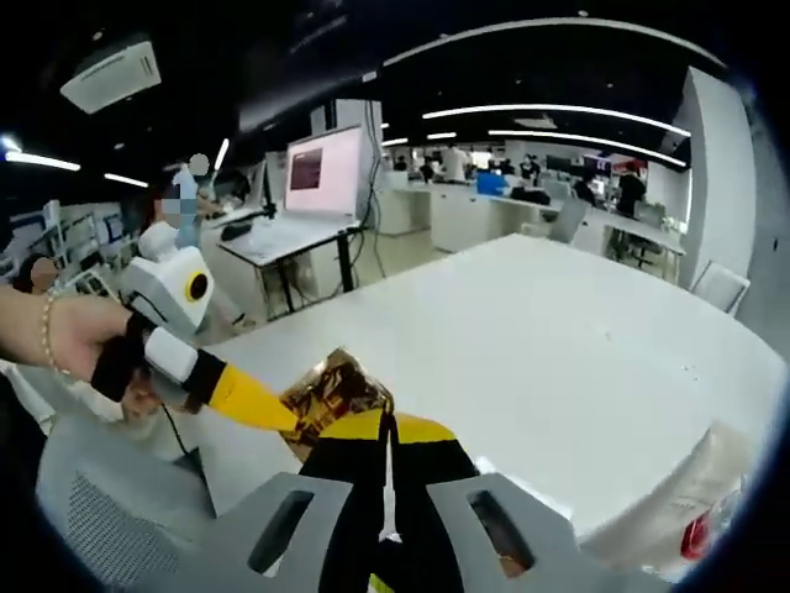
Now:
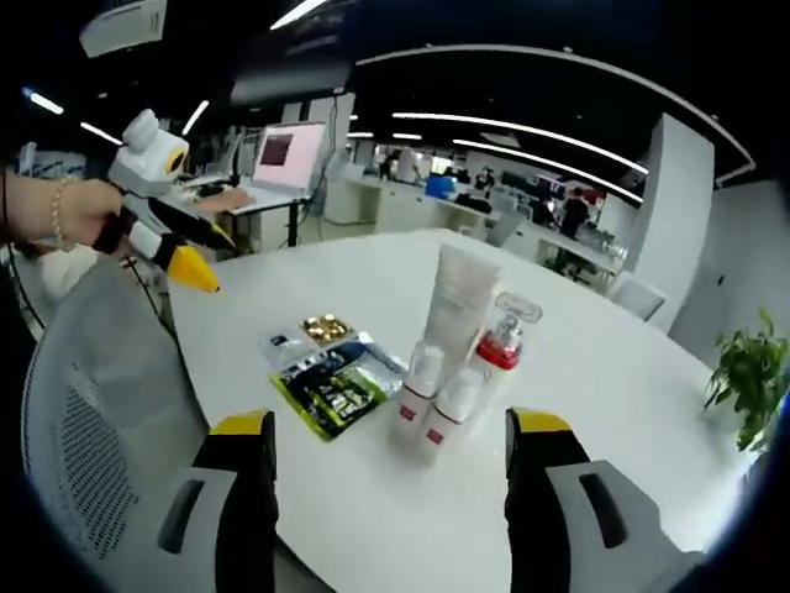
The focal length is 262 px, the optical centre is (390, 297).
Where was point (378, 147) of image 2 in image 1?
[415, 151]
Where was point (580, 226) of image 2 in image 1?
[636, 203]
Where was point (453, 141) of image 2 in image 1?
[489, 133]
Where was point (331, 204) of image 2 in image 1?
[382, 217]
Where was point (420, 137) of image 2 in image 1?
[454, 135]
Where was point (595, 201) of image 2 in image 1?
[640, 173]
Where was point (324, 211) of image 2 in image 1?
[377, 228]
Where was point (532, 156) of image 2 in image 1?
[570, 135]
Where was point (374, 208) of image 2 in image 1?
[426, 212]
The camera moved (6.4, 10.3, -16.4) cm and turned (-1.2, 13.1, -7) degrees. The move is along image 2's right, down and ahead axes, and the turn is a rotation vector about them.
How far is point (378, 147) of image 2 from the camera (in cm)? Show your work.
In image 1: (415, 151)
Lens distortion: too large to triangulate
Depth by eye ≈ 475.5 cm
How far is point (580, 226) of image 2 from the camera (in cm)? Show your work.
In image 1: (636, 203)
Lens distortion: too large to triangulate
Depth by eye ≈ 294.5 cm
